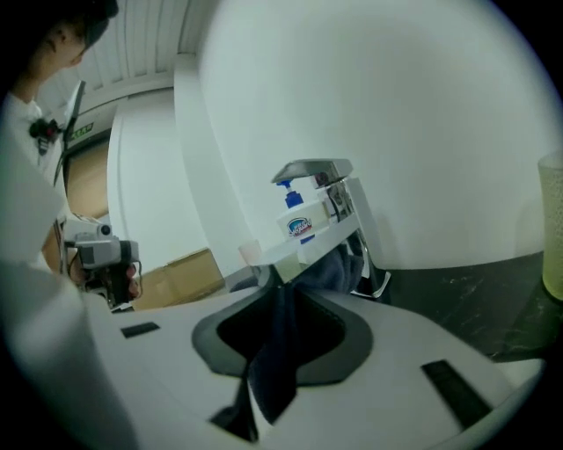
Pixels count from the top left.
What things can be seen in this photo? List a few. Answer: Faucet, pump bottle, dark cloth, cardboard box, dark countertop, person
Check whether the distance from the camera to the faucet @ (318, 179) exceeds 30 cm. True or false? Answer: False.
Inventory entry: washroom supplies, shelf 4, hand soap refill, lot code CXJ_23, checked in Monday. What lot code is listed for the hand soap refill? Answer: The lot code listed is CXJ_23.
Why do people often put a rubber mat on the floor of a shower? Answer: It gives their feet more grip so they are less likely to slip.
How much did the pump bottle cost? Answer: I can't tell what the bottle cost from a photo.
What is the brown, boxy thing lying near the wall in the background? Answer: It looks like a cardboard box.
